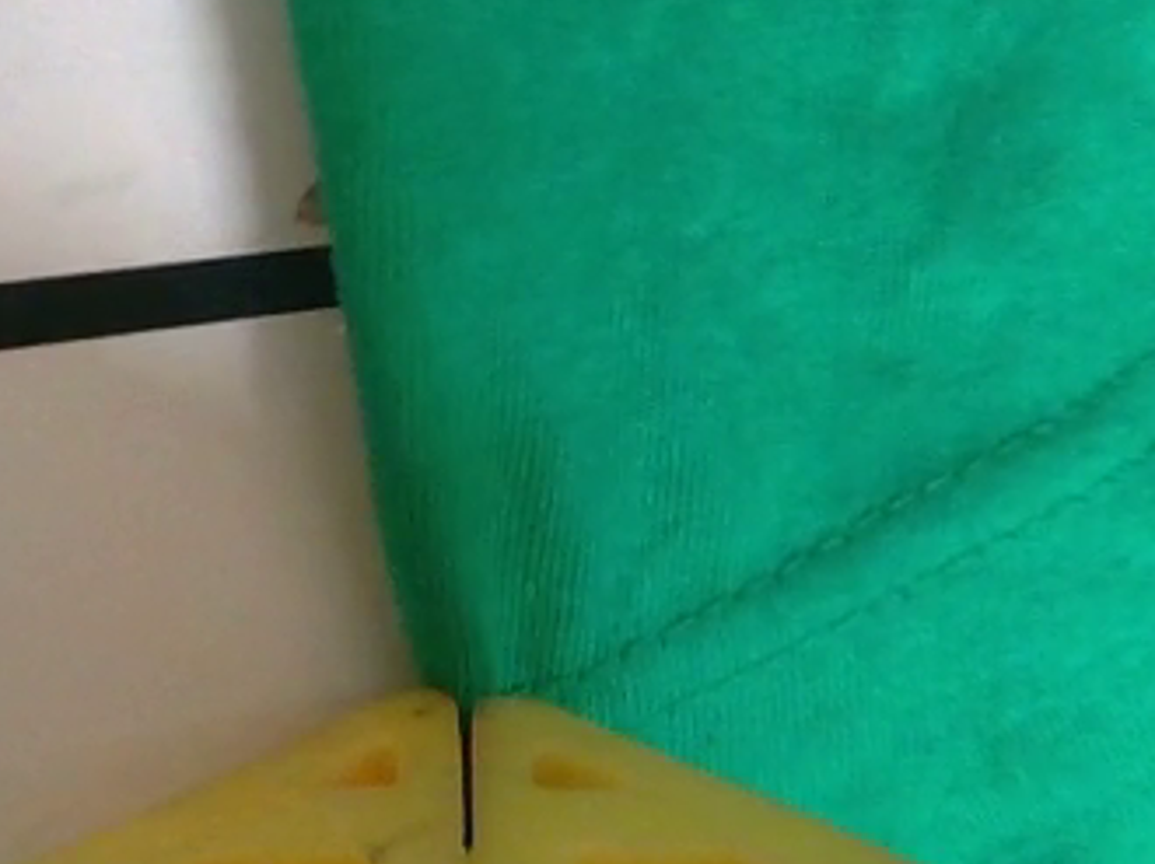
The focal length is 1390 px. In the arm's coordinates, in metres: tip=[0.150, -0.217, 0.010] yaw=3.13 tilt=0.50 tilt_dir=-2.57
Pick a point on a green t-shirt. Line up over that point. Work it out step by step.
Green t-shirt: pixel (897, 50)
Going straight down, the gripper lands at: (445, 759)
Offset right in the image ≈ 0.033 m
Offset up in the image ≈ 0.048 m
Image right, in the arm's axes = (cos(yaw), sin(yaw)) = (cos(3.13), sin(3.13)) = (-1.000, 0.012)
Image up, in the arm's axes = (-sin(yaw), cos(yaw)) = (-0.012, -1.000)
Move = offset right * image right + offset up * image up = 0.033 * (-1.000, 0.012) + 0.048 * (-0.012, -1.000) = (-0.034, -0.048) m
New position = tip + move = (0.150, -0.217) + (-0.034, -0.048) = (0.116, -0.265) m
Length of the move = sqrt((-0.034)^2 + (-0.048)^2) = 0.059 m
Lined up already (within 0.02 m)? 0.059 >= 0.02, so no
